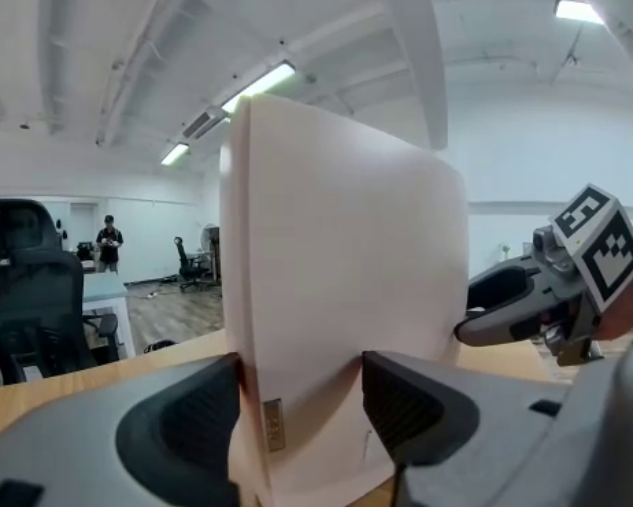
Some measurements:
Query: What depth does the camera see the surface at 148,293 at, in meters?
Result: Depth: 3.377 meters.
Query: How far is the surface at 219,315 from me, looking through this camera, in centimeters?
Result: It's roughly 259.5 centimeters from the lens.
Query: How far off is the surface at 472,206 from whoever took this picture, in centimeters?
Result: Approximately 229.5 centimeters.
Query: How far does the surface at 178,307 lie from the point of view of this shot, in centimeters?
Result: Roughly 279.5 centimeters from the viewpoint.
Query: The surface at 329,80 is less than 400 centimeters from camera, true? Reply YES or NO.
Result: YES
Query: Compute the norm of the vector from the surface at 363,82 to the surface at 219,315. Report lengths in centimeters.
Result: Looks like 378.9 centimeters.
